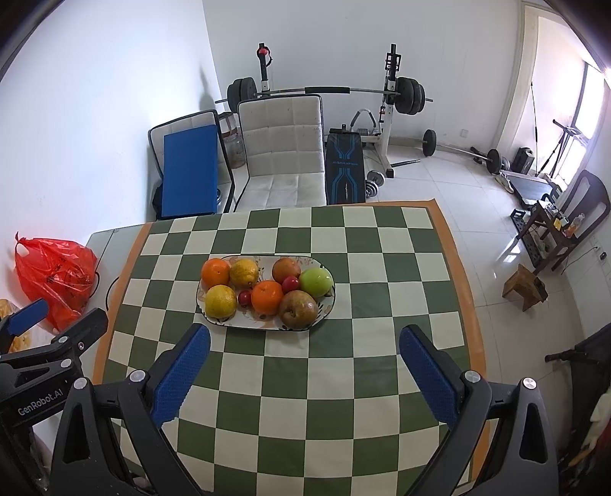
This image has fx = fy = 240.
distance from camera to pixel column 375, row 199 (centimetres): 161.4
pixel column 259, row 358 depth estimate (centimetres): 38.9
further back: pixel column 286, row 385 or pixel column 348, row 267: pixel column 348, row 267
range to pixel column 467, row 229 (centimetres): 144.6
